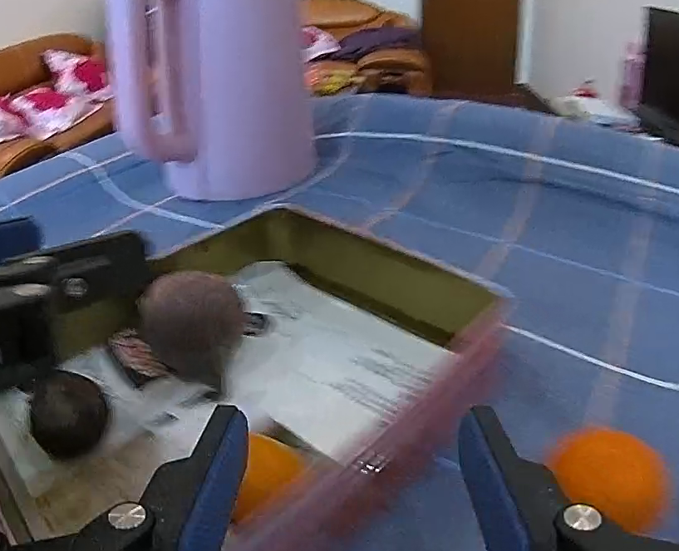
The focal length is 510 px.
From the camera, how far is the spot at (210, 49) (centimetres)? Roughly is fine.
It's 35 centimetres away.

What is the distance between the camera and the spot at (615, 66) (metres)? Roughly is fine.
Depth: 2.27 metres.

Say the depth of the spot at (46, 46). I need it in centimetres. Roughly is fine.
Its depth is about 258 centimetres.

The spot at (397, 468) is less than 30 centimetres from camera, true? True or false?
true

